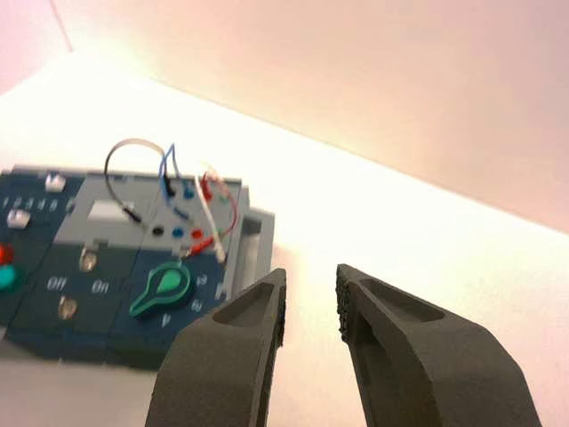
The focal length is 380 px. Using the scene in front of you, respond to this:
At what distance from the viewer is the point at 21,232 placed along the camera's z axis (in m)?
0.427

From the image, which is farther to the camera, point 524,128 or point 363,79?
point 363,79

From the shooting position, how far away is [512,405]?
7.0 cm

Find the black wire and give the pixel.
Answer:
(107, 170)

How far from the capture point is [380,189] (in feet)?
1.878

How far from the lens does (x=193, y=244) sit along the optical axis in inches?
16.63

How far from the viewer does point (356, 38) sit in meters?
0.489

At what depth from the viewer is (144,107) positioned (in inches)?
26.99

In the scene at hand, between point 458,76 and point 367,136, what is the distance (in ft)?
0.515

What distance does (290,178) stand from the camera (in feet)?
1.914

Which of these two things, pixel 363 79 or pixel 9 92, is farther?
pixel 9 92

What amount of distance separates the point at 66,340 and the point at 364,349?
0.342 meters

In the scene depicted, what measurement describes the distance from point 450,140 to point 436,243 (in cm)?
14.5

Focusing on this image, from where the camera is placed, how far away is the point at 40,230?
42.9 cm

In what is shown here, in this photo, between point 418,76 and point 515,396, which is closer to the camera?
point 515,396

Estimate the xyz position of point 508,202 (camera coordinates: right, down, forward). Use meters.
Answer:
(0.326, -0.016, 0.543)

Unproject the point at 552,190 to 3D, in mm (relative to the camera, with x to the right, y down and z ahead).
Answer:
(359, -30, 500)
